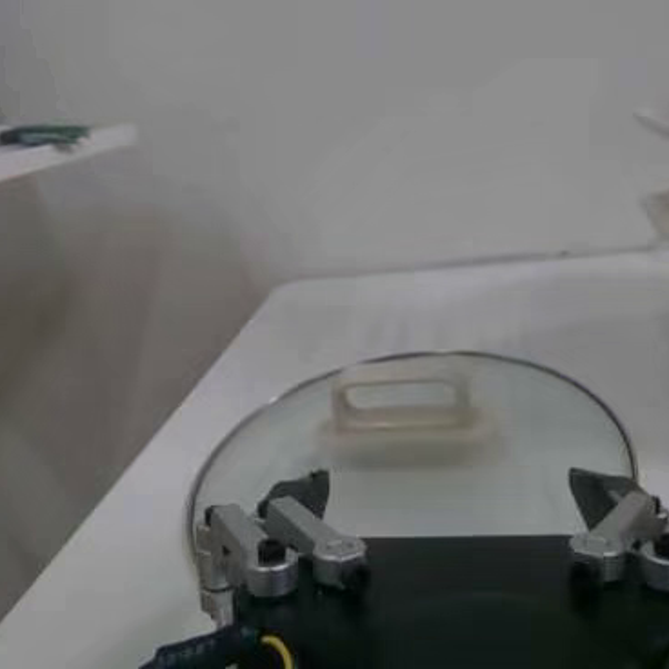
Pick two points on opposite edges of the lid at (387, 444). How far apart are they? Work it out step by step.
Physical span ≈ 28.9 cm
Edge pixels: (220, 444), (629, 444)
Apparent span = 629 - 220 = 409 px
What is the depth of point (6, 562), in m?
1.074
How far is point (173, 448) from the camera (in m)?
0.454
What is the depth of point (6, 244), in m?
0.788
